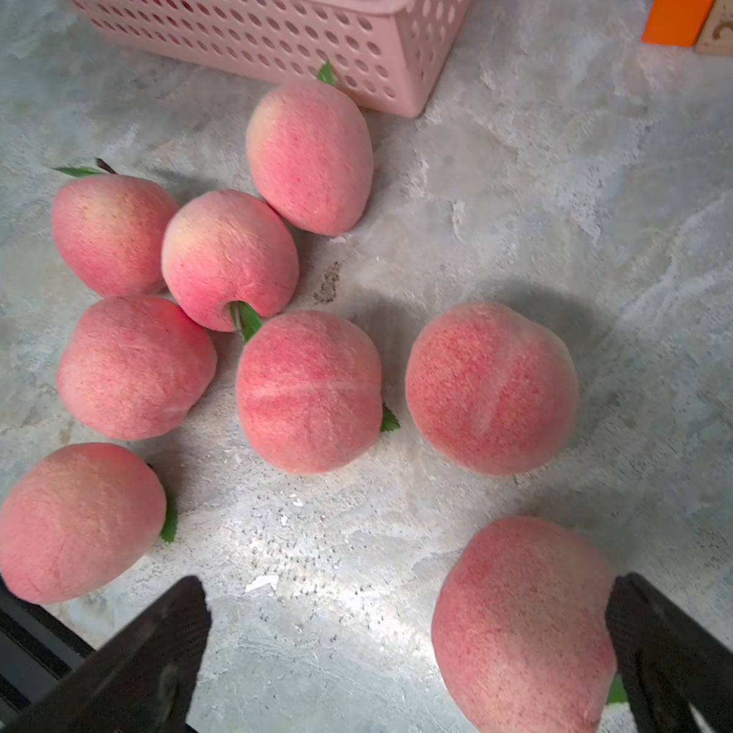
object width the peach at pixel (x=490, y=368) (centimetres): 7.3
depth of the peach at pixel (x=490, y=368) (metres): 0.164
